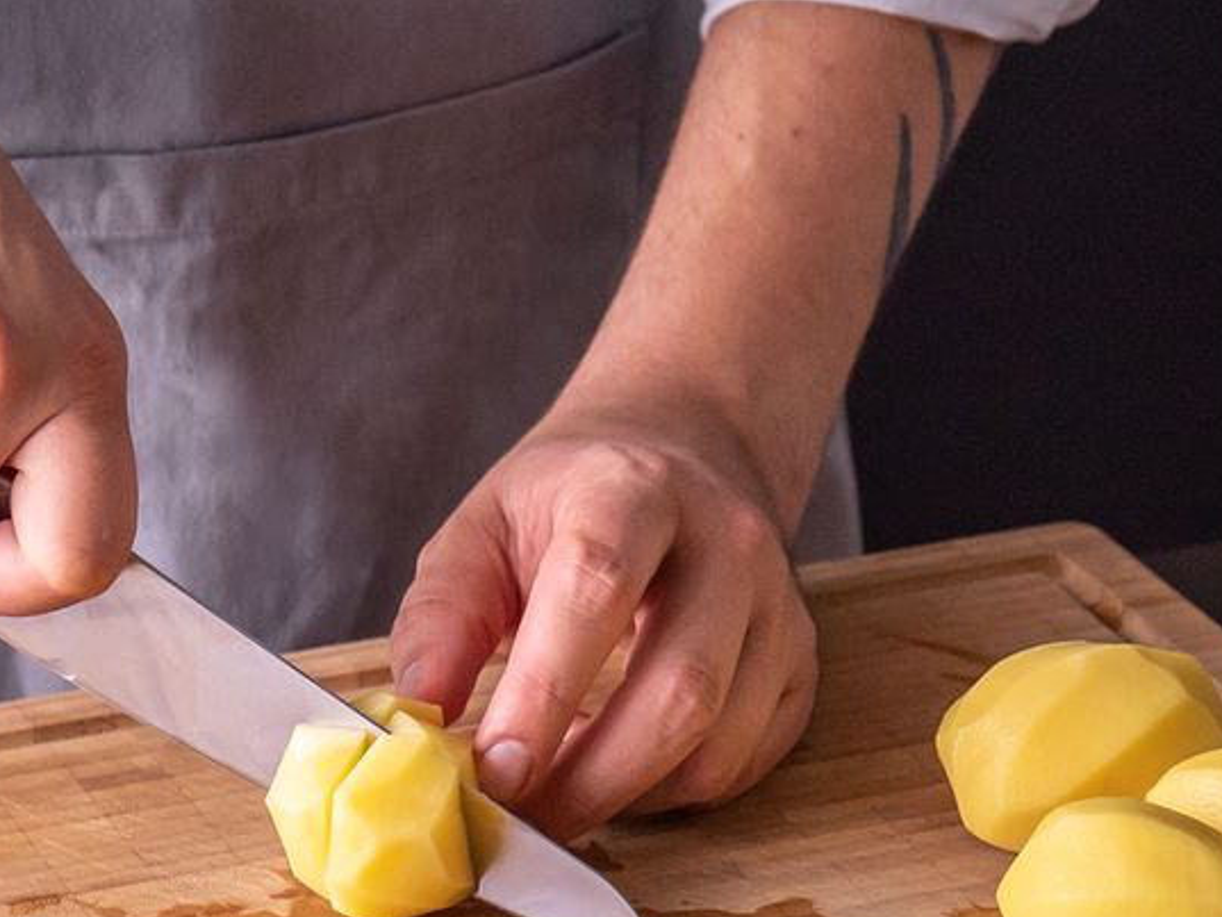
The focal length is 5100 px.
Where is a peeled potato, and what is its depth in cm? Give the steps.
Pixel: (1072, 729)
Edges: (945, 772), (1214, 686)
Span in the image = √((1214 - 945)² + (772 - 686)²) = 282 px
True span ≈ 7.1 cm
Distance from the camera = focal length × true span / span in the image = 5100 × 7.1 / 282 = 128.4 cm
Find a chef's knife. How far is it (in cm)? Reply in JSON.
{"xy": [137, 629], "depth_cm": 129.6}
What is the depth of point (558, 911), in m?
1.271
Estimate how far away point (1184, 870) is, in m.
1.200
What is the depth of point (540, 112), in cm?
154.2
